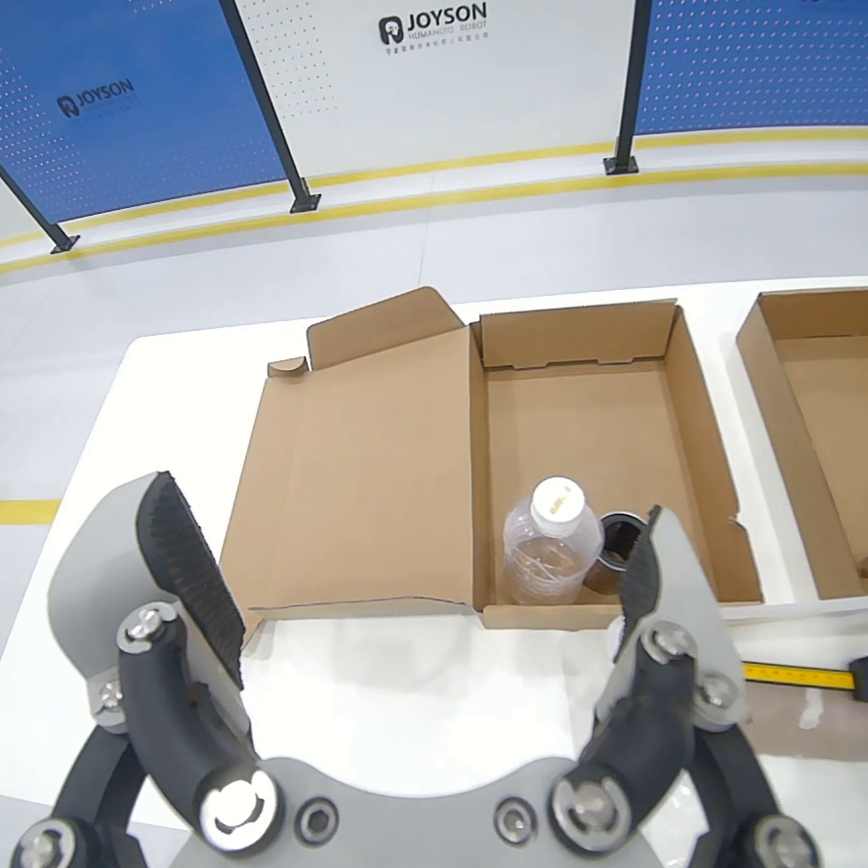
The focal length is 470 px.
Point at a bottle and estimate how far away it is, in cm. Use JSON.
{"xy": [555, 536], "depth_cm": 28.4}
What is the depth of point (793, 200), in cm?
175.7
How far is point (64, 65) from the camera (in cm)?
175.8
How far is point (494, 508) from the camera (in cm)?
47.5
